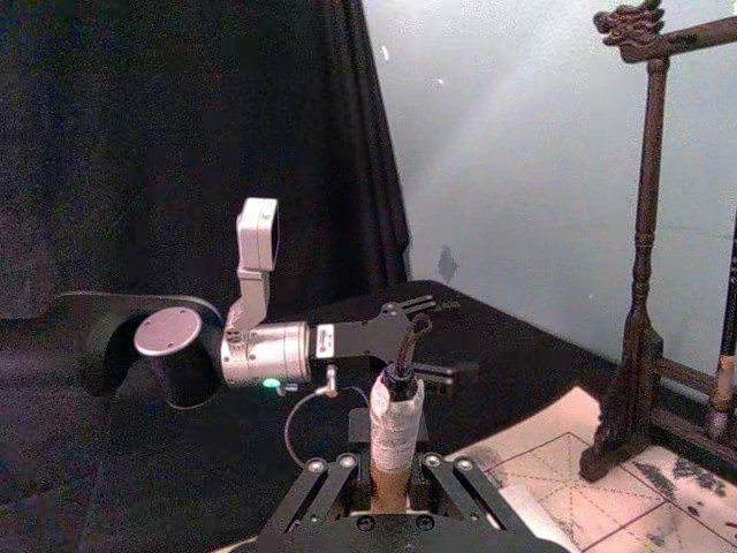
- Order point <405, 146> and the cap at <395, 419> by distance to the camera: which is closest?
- Should be the cap at <395, 419>.
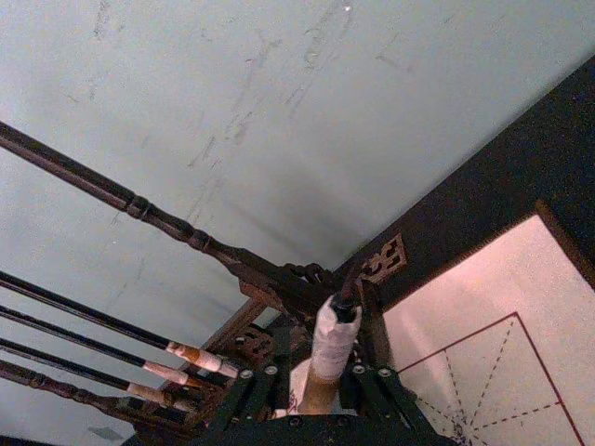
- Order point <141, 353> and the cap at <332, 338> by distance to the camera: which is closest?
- Should be the cap at <332, 338>.
